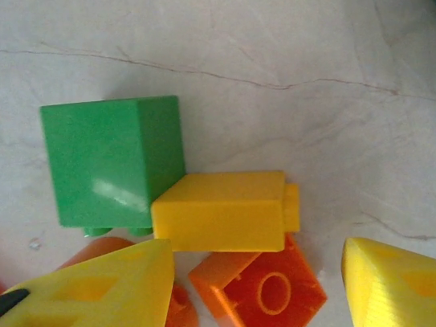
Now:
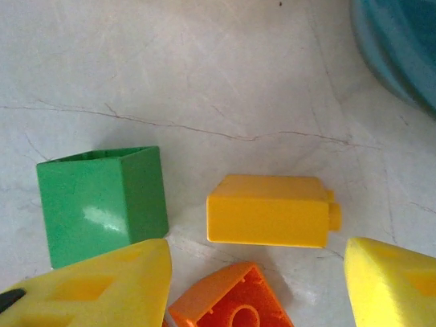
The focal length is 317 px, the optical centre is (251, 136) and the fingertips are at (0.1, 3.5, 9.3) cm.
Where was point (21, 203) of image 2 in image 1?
[26, 159]
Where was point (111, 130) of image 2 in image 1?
[123, 77]
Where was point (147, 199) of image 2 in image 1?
[165, 153]
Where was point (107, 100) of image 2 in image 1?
[119, 42]
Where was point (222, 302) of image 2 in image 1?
[251, 268]
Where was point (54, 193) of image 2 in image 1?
[61, 143]
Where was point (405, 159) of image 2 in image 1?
out of view
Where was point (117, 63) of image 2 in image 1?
out of view
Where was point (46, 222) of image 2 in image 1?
[53, 177]
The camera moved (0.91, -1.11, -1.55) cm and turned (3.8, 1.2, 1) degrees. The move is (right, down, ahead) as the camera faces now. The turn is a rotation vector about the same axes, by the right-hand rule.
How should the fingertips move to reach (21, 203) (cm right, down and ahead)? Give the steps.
Same point in image 1: (26, 159)
Lens distortion: small
With the camera's turn undone = (26, 159) rotated by (-3.8, -1.2, -1) degrees = (15, 185)
Shift in y = 185 - 203 = -18 px
Pixels from centre = 185 - 136 = 49 px
Depth = (focal length * move down - pixels from centre * move ahead) / shift = (317 * (-1.11) - 49 * (-1.55)) / (-18) = (-351.87 - (-75.95)) / (-18) = -275.92 / (-18) = 15.3 cm
Right of the camera ~ -11.3 cm
Down from the camera ~ 3.3 cm
Offset = (right, down, depth) - fingertips = (-11.3, 3.3, 15.3) - (0.1, 3.5, 9.3) = (-11.4, -0.2, 6.0) cm
Between the fingers? no
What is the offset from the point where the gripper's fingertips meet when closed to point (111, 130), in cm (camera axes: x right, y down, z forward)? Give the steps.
Same point in image 1: (123, 77)
Lens distortion: small
With the camera's turn undone = (123, 77) rotated by (-3.8, -1.2, -1) degrees = (116, 100)
Shift in y = 100 - 130 = -30 px
Pixels from centre = 100 - 136 = -36 px
Depth = (focal length * move down - pixels from centre * move ahead) / shift = (317 * (-1.11) - (-36) * (-1.55)) / (-30) = (-351.87 - 55.8) / (-30) = -407.67 / (-30) = 13.6 cm
Right of the camera = (x - centre x) * depth / focal length = (111 - 251) * 13.6 / 317 = -6.0 cm
Down from the camera = (y - centre y) * depth / focal length = (130 - 136) * 13.6 / 317 = -0.3 cm
Offset = (right, down, depth) - fingertips = (-6.0, -0.3, 13.6) - (0.1, 3.5, 9.3) = (-6.1, -3.8, 4.3) cm
Between the fingers? no
